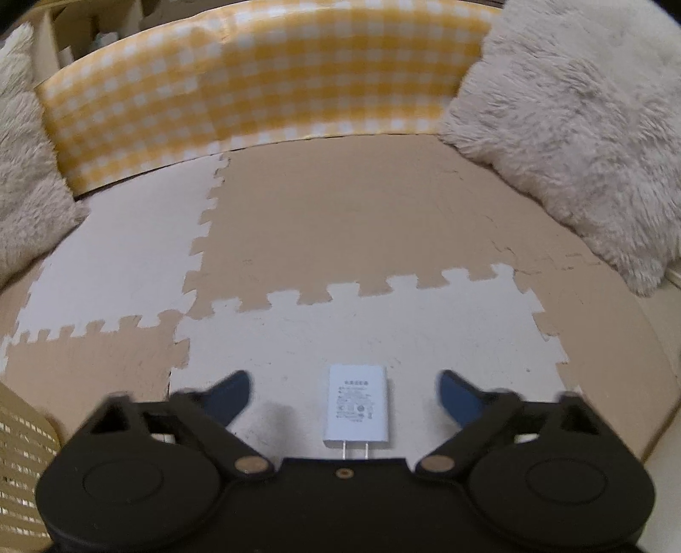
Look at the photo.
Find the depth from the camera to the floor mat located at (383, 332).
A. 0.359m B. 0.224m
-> B.
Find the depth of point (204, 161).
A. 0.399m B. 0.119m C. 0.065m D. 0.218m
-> A.
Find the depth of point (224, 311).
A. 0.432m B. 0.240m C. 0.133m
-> B.
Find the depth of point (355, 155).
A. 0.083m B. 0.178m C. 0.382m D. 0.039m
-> C.
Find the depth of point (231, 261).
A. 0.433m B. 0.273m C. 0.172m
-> B.
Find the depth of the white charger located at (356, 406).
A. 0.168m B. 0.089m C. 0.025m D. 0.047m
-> A.
